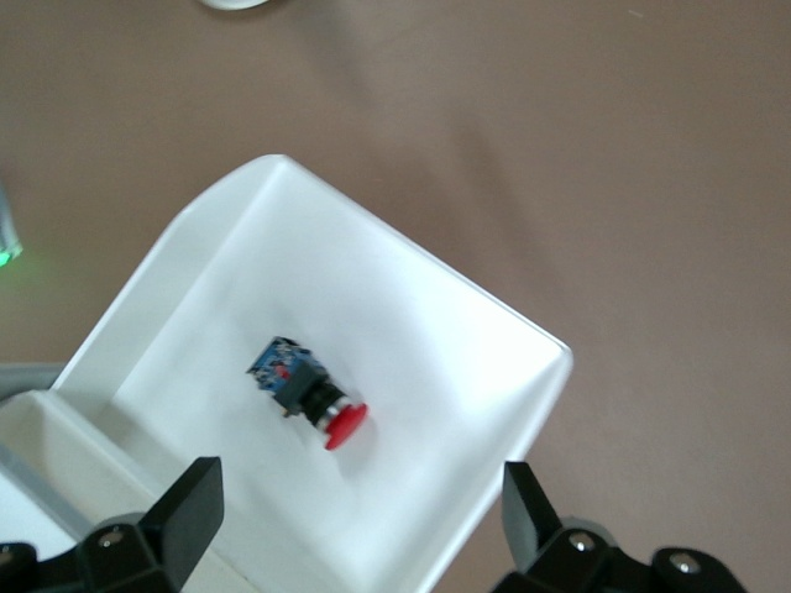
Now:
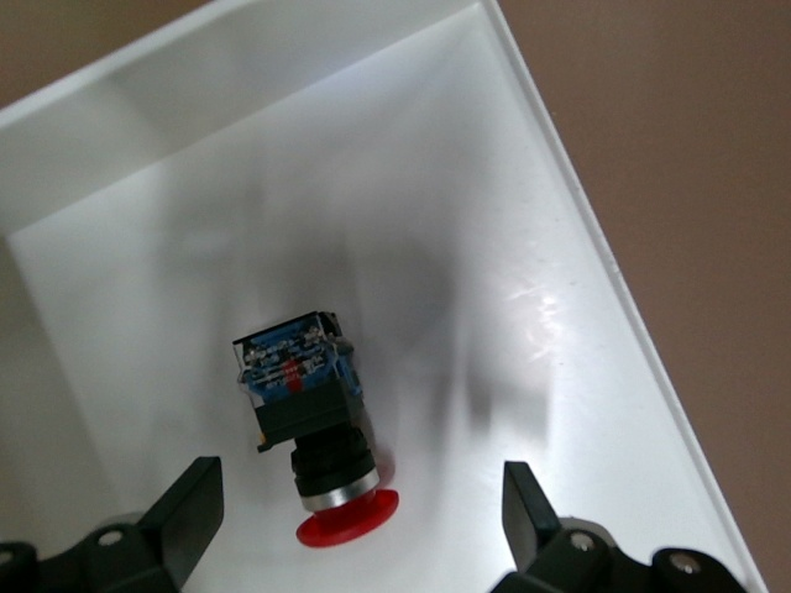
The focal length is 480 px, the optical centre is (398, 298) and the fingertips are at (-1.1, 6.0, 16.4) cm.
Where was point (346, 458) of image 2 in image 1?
[327, 393]
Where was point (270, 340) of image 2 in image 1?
[264, 362]
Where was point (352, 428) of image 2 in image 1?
[326, 383]
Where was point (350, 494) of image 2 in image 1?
[337, 408]
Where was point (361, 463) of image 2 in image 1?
[335, 393]
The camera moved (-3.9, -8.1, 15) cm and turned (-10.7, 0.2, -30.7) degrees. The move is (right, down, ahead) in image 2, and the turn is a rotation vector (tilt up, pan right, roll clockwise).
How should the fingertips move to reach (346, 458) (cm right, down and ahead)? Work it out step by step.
In image 1: (327, 393)
Lens distortion: small
Corrected for the turn = (327, 393) rotated by (10.7, -0.2, 30.7) degrees = (311, 257)
Shift in y = 257 - 458 = -201 px
Pixels from centre = 257 - 298 = -41 px
Depth = (focal length * move down - pixels from centre * move ahead) / shift = (480 * (-8.1) - (-41) * 15) / (-201) = (-3888 - (-615)) / (-201) = -3273 / (-201) = 16.3 cm
Right of the camera = (x - centre x) * depth / focal length = (346 - 398) * 16.3 / 480 = -1.8 cm
Down from the camera = (y - centre y) * depth / focal length = (458 - 298) * 16.3 / 480 = 5.4 cm
From the fingertips = (right, down, depth) - fingertips = (-1.8, 5.4, 16.3) - (-1.1, 6.0, 16.4) = (-0.7, -0.6, -0.1) cm
If I closed now, would that point be between the fingertips? yes
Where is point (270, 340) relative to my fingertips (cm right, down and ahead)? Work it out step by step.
In image 1: (264, 362)
Lens distortion: small
Corrected for the turn = (264, 362) rotated by (10.7, -0.2, 30.7) degrees = (271, 198)
Shift in y = 198 - 340 = -142 px
Pixels from centre = 198 - 298 = -100 px
Depth = (focal length * move down - pixels from centre * move ahead) / shift = (480 * (-8.1) - (-100) * 15) / (-142) = (-3888 - (-1500)) / (-142) = -2388 / (-142) = 16.8 cm
Right of the camera = (x - centre x) * depth / focal length = (270 - 398) * 16.8 / 480 = -4.5 cm
Down from the camera = (y - centre y) * depth / focal length = (340 - 298) * 16.8 / 480 = 1.5 cm
From the fingertips = (right, down, depth) - fingertips = (-4.5, 1.5, 16.8) - (-1.1, 6.0, 16.4) = (-3.4, -4.5, 0.4) cm
If I closed now, would that point be between the fingertips? no
